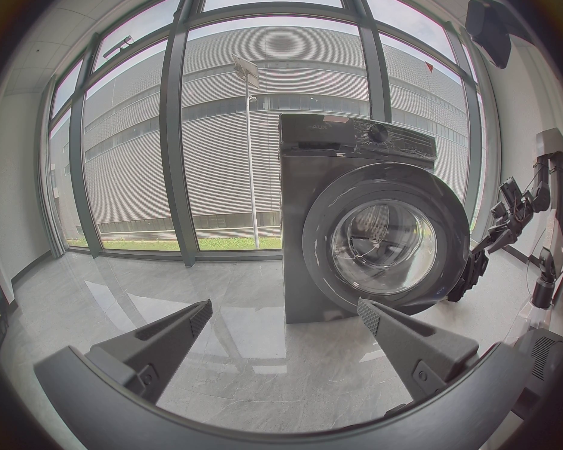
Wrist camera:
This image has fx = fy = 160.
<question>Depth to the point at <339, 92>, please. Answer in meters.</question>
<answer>0.855 meters</answer>
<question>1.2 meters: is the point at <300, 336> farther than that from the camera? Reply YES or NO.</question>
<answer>NO</answer>
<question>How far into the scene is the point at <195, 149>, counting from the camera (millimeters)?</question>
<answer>981 millimeters</answer>
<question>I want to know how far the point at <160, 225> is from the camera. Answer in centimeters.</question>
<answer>116.3 centimeters</answer>
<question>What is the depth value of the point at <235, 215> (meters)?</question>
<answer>1.164 meters</answer>
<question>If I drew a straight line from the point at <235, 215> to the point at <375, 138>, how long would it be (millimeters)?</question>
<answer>1022 millimeters</answer>
